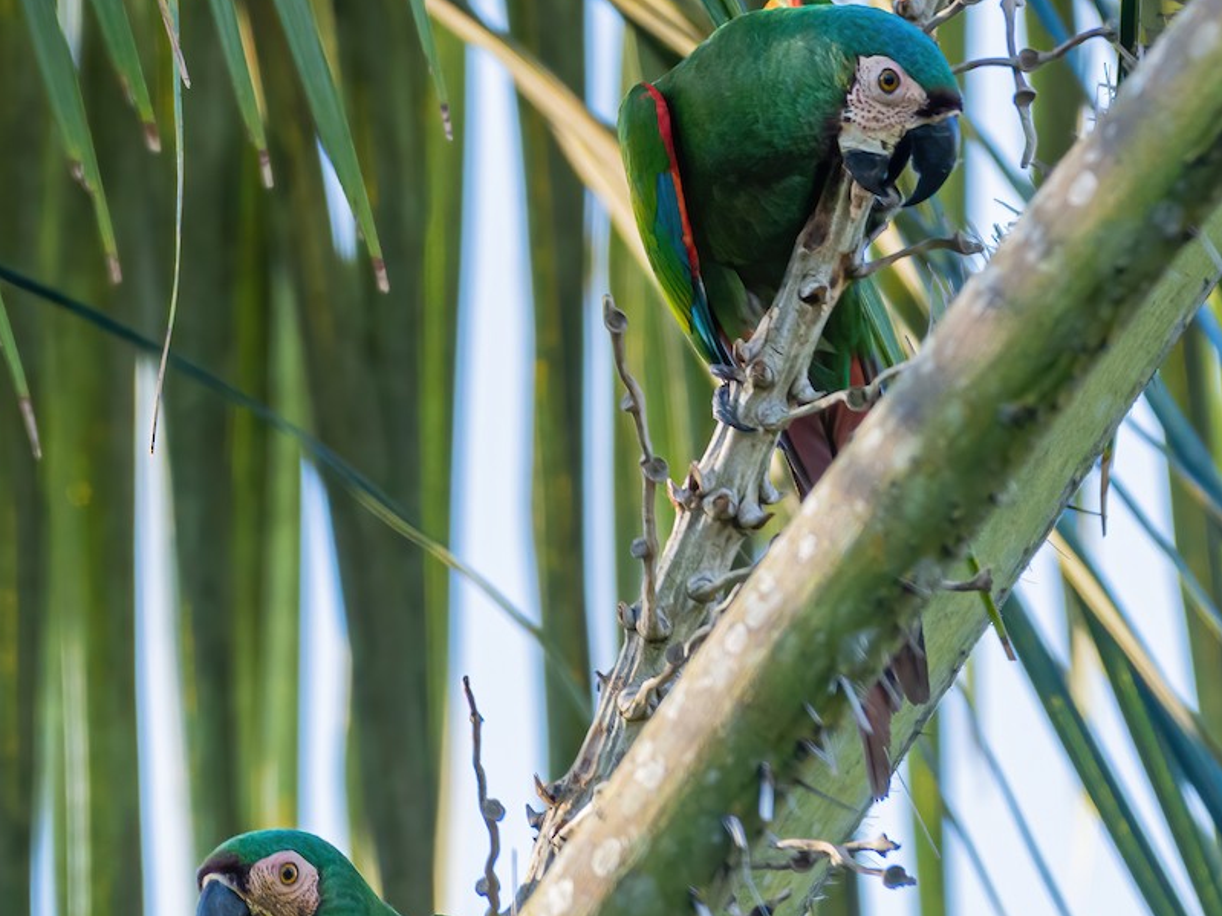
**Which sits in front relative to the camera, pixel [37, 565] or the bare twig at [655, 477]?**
the bare twig at [655, 477]

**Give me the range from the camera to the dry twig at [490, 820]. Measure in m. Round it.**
1.3 m

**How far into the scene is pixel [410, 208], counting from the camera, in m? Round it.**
1.9 m

